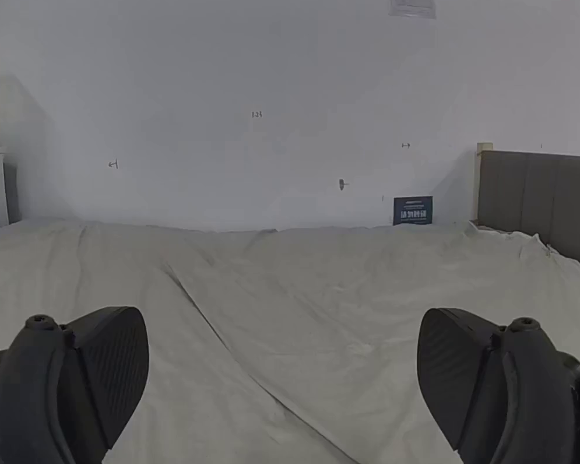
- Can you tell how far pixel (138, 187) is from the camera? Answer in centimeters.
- roughly 131.7cm
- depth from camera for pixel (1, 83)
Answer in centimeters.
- roughly 118.3cm
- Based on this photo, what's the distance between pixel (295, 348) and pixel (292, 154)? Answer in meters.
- roughly 0.887m
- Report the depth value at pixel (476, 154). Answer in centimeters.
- roughly 126.4cm
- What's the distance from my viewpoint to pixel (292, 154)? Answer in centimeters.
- roughly 128.2cm
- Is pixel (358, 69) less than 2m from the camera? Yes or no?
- yes
